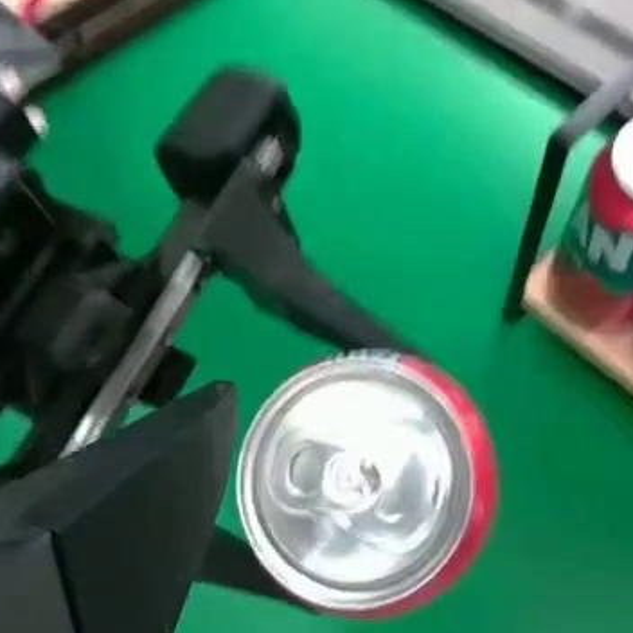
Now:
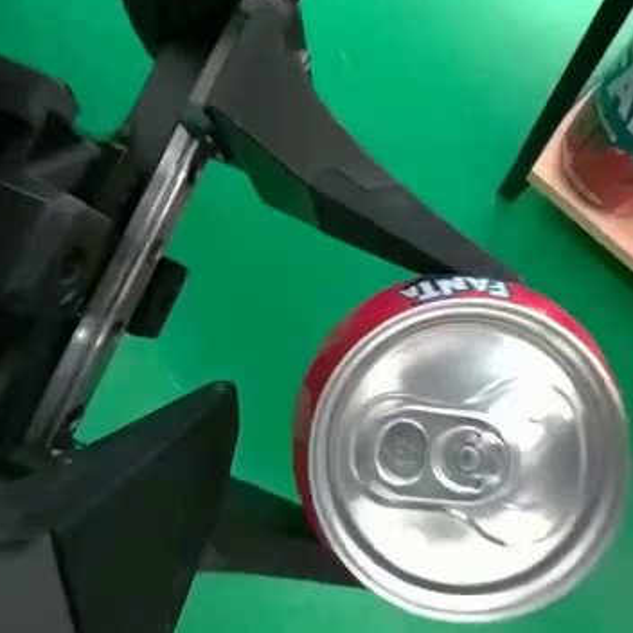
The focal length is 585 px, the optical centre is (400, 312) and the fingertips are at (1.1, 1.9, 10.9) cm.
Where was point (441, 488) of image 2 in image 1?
[331, 502]
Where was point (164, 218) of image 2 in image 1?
[174, 314]
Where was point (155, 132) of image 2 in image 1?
[173, 255]
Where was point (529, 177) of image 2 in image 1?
[523, 301]
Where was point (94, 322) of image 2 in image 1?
[115, 378]
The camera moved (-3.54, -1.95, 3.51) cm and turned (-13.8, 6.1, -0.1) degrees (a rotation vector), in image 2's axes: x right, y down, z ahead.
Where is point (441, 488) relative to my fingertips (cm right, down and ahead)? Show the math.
In image 1: (331, 502)
Lens distortion: small
Corrected for the turn = (331, 502) rotated by (13.8, -6.1, 0.1) degrees = (271, 357)
Disparity in x = 271 − 441 = -170 px
Pixels from centre = 271 − 400 = -129 px
Depth = (focal length × move right − pixels from centre × move ahead) ÷ disparity = (585 × (-3.54) − (-129) × 3.51) ÷ (-170) = (-2070.9 − (-452.79)) ÷ (-170) = -1618.11 ÷ (-170) = 9.5 cm
Right of the camera = (x − centre x) × depth ÷ focal length = (441 − 400) × 9.5 ÷ 585 = 0.7 cm
Down from the camera = (y − centre y) × depth ÷ focal length = (488 − 312) × 9.5 ÷ 585 = 2.9 cm
Offset = (right, down, depth) − fingertips = (0.7, 2.9, 9.5) − (1.1, 1.9, 10.9) = (-0.4, 1.0, -1.4) cm
Between the fingers? yes
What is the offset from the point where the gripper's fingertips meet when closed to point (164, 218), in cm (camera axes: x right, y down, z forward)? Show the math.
In image 1: (174, 314)
Lens distortion: small
Corrected for the turn = (174, 314) rotated by (13.8, -6.1, 0.1) degrees = (91, 166)
Disparity in x = 91 − 164 = -73 px
Pixels from centre = 91 − 400 = -309 px
Depth = (focal length × move right − pixels from centre × move ahead) ÷ disparity = (585 × (-3.54) − (-309) × 3.51) ÷ (-73) = (-2070.9 − (-1084.59)) ÷ (-73) = -986.31 ÷ (-73) = 13.5 cm
Right of the camera = (x − centre x) × depth ÷ focal length = (164 − 400) × 13.5 ÷ 585 = -5.4 cm
Down from the camera = (y − centre y) × depth ÷ focal length = (218 − 312) × 13.5 ÷ 585 = -2.2 cm
Offset = (right, down, depth) − fingertips = (-5.4, -2.2, 13.5) − (1.1, 1.9, 10.9) = (-6.5, -4.1, 2.6) cm
Between the fingers? no
